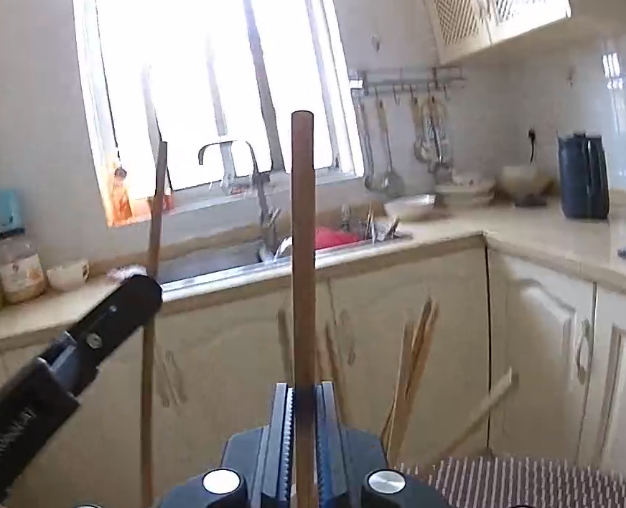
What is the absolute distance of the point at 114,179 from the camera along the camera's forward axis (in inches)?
57.41

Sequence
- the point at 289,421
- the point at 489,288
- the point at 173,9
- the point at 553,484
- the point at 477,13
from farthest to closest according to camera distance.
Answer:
the point at 173,9 > the point at 477,13 > the point at 489,288 > the point at 553,484 > the point at 289,421

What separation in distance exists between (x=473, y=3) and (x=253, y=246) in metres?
1.149

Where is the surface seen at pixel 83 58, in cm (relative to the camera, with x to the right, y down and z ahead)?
(-82.8, -73.4, 135.5)

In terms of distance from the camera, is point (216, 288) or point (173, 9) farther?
point (173, 9)

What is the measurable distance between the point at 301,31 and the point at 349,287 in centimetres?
111.4

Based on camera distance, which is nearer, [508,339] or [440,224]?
[508,339]

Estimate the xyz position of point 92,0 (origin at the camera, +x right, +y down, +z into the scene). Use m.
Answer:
(-0.855, -1.027, 1.390)

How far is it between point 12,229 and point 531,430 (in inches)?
68.17

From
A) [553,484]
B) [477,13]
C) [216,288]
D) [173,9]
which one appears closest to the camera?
[553,484]

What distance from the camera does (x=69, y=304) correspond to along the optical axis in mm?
1093

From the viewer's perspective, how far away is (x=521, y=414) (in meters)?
1.054

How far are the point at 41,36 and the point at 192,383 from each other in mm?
1369

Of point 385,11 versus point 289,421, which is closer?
point 289,421

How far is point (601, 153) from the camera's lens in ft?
3.237

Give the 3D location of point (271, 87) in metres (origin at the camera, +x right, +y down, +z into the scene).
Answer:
(-0.157, -0.642, 1.612)

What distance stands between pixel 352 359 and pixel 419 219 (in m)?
0.537

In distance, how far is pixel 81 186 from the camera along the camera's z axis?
1400 mm

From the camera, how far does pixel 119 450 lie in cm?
99.8

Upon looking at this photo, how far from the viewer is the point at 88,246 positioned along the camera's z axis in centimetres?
143.1

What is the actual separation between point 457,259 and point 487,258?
0.300ft

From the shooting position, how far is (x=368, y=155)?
1617mm

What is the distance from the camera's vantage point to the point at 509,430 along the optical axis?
3.712 ft
